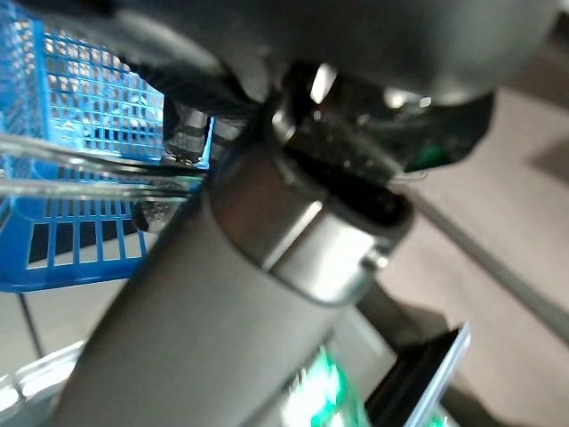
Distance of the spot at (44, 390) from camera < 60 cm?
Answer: yes
